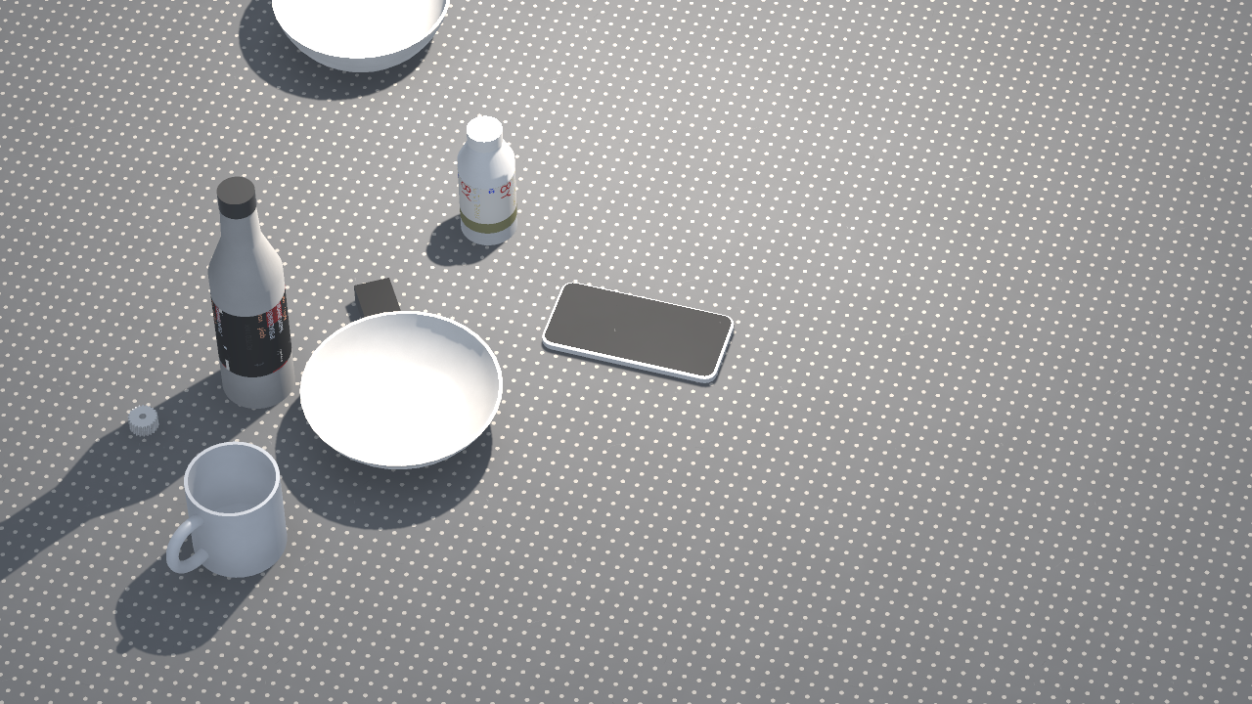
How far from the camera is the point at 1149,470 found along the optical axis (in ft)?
10.46

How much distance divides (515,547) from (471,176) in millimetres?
340

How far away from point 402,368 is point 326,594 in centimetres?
23.4

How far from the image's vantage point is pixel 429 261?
131.54 inches

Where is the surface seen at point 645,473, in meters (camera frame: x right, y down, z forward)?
(0.015, 0.099, 3.189)

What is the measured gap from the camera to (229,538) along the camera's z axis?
3085 mm

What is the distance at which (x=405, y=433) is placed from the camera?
3.21 m

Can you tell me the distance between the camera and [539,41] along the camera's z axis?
3511 mm

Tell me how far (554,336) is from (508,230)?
0.12m

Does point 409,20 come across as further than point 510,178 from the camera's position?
Yes

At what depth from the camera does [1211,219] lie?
336.6cm

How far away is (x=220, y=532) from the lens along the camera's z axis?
308.1 cm

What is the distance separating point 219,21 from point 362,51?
0.14 m

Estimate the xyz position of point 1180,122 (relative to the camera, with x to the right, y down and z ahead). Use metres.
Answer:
(0.484, -0.200, 3.441)

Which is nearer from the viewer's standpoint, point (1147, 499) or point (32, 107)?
point (1147, 499)

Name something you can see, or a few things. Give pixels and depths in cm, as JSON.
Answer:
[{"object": "bottle", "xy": [249, 304], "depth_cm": 313.9}, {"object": "phone", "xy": [638, 332], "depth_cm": 327.7}]

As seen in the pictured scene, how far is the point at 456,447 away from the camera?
318.5cm
